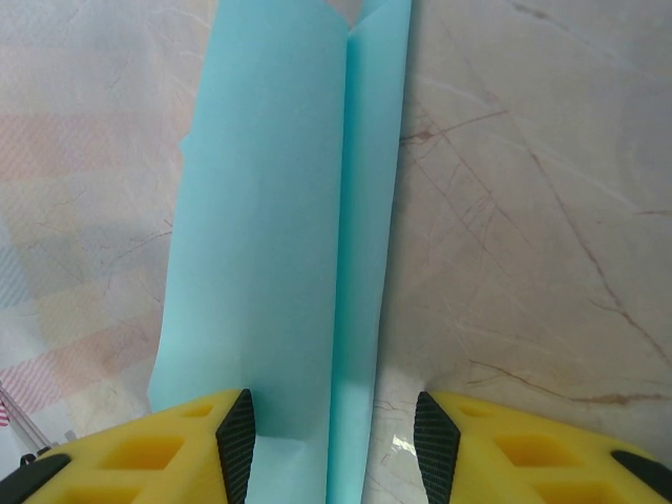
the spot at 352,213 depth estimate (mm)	81
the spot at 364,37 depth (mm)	73
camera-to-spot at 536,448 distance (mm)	69
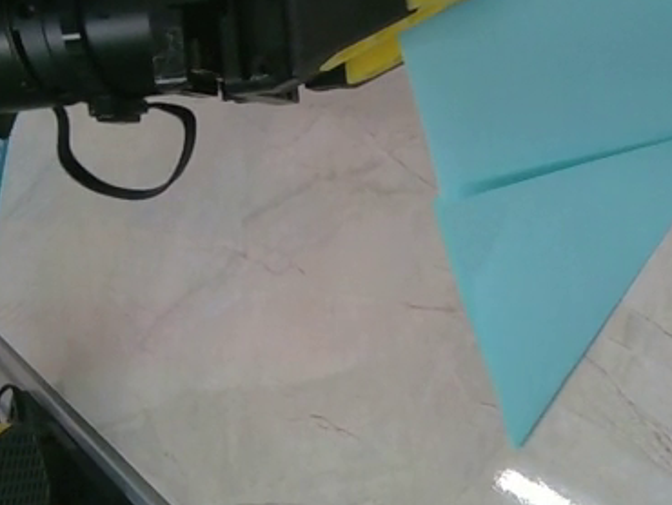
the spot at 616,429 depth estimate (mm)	225
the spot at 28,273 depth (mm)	628
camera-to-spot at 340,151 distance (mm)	333
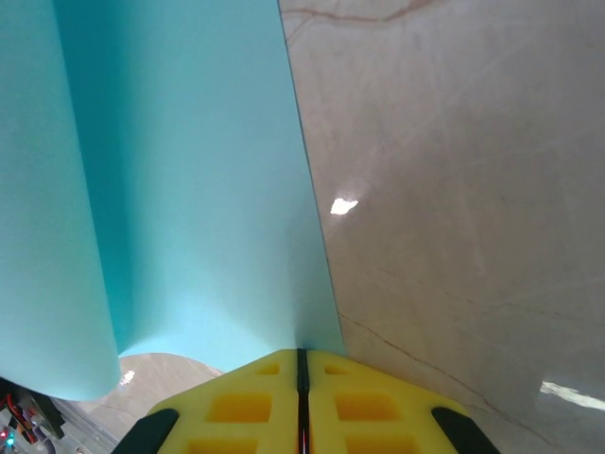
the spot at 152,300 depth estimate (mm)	118
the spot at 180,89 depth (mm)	71
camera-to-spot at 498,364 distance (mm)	63
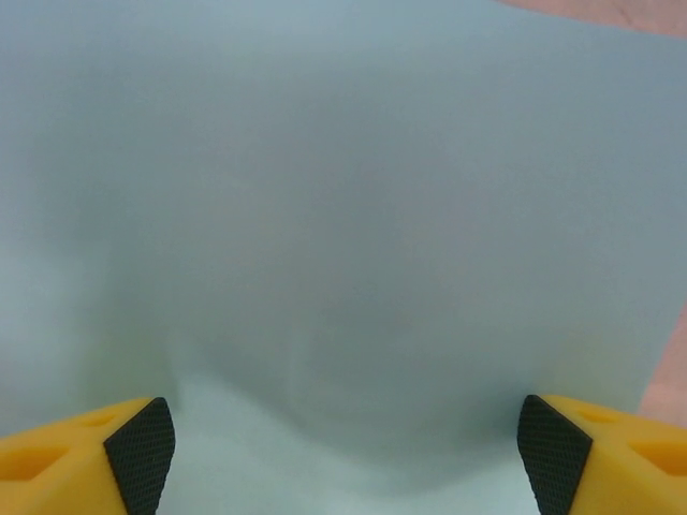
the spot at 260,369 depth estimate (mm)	96
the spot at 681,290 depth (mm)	81
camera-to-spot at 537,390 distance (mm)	90
